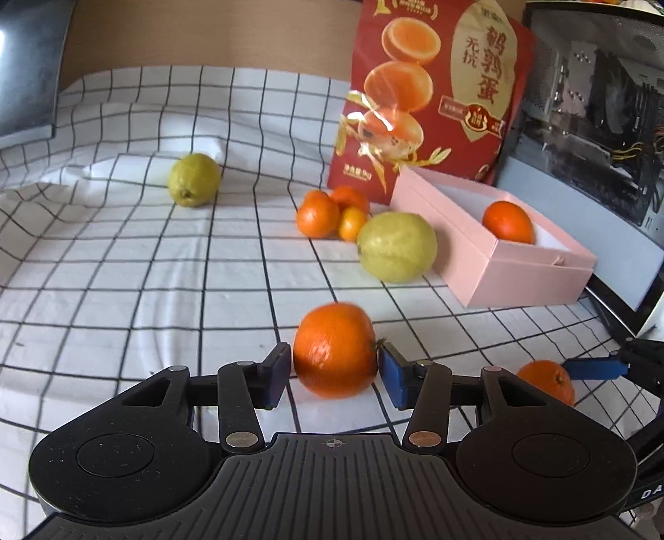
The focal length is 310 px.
If you measured from the camera, would the spot at (299, 418) or the spot at (184, 140) be closer?
The spot at (299, 418)

If you stretched a string from the spot at (299, 418) straight to the spot at (398, 229), how long would it be?
16.2 cm

whether the spot at (134, 271) is farther from the viewer than the spot at (254, 92)
Reply YES or NO.
NO

Distance of the spot at (300, 218) from the lens?
28.6 cm

